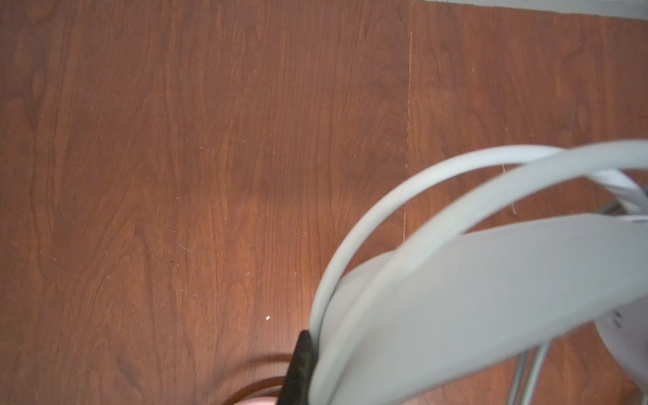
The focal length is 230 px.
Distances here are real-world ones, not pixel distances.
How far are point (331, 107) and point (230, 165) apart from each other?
0.372 ft

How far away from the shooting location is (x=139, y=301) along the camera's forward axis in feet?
0.675

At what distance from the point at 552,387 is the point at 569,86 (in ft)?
0.900

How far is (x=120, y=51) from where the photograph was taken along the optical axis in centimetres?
23.1

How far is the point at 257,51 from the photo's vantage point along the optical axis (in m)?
0.233

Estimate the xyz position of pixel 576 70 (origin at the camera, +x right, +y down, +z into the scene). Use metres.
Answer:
(0.269, -0.137, 0.237)

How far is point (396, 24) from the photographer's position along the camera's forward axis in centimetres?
23.9

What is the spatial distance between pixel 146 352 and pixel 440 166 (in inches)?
10.45

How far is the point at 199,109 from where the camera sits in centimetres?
22.5

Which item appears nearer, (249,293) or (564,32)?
(249,293)

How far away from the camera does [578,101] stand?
23.3 centimetres

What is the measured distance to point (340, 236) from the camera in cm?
21.4

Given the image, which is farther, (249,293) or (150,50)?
(150,50)

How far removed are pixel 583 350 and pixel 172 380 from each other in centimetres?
37.1

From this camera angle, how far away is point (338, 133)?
22.5 cm

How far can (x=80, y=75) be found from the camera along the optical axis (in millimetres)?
227

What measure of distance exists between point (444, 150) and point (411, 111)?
0.049 meters

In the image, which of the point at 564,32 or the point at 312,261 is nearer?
the point at 312,261

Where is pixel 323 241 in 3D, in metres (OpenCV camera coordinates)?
(0.004, 0.027, 0.213)

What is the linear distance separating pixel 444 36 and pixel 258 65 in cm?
19.6

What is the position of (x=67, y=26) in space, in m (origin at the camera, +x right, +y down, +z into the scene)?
(-0.256, -0.176, 0.233)
